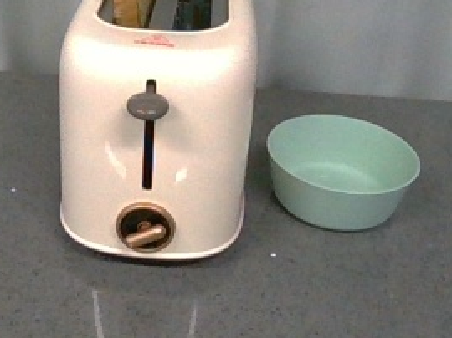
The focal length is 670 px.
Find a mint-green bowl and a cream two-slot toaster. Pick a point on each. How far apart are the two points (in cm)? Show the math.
Mint-green bowl: at (342, 169), depth ≈ 58.6 cm
Cream two-slot toaster: at (156, 94), depth ≈ 39.0 cm
Offset in the image plane ≈ 17.5 cm
Depth offset = 58.6 - 39.0 = 19.6 cm
Distance = √(offset in the image plane² + depth offset²) = √(17.5² + 19.6²) = 26.3 cm
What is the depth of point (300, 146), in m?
0.586
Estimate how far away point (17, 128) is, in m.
0.654
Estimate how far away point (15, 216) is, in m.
0.529
